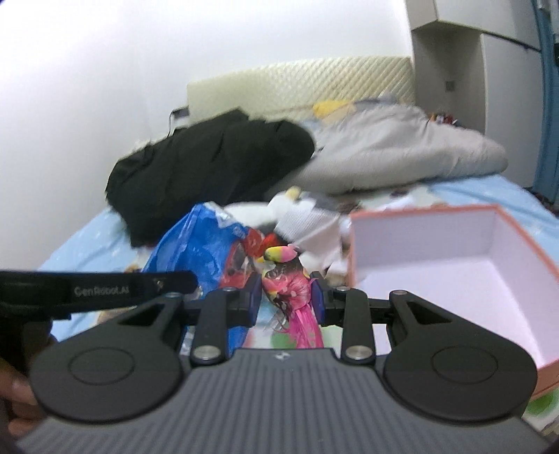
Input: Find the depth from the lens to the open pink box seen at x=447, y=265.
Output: Measured from the camera, the open pink box seen at x=447, y=265 is 43 centimetres away.
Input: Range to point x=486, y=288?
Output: In camera coordinates, point x=486, y=288 has a depth of 34 centimetres.
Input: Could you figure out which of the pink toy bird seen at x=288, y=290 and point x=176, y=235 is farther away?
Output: Checking the pink toy bird seen at x=288, y=290 against point x=176, y=235, the farther from the camera turns out to be point x=176, y=235.
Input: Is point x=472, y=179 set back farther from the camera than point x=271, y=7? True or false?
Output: False.
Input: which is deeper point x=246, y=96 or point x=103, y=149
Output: Of point x=246, y=96 and point x=103, y=149, the more distant from the viewpoint is point x=246, y=96.
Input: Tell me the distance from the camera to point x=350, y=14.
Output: The distance between the lens and point x=350, y=14 is 152 centimetres.
